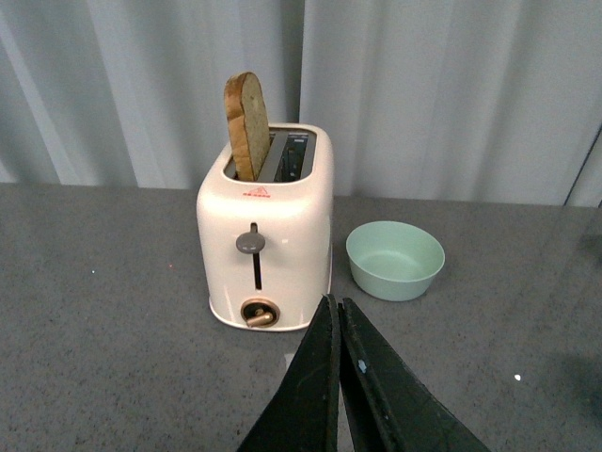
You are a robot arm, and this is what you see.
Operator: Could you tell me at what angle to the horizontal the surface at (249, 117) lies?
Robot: 83 degrees
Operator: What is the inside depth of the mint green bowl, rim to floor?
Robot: 44mm
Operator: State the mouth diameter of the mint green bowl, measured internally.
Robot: 118mm
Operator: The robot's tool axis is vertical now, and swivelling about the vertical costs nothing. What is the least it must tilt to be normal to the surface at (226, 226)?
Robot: 80 degrees
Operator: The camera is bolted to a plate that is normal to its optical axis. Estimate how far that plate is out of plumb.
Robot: 32 degrees
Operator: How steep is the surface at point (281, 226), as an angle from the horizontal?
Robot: 75 degrees
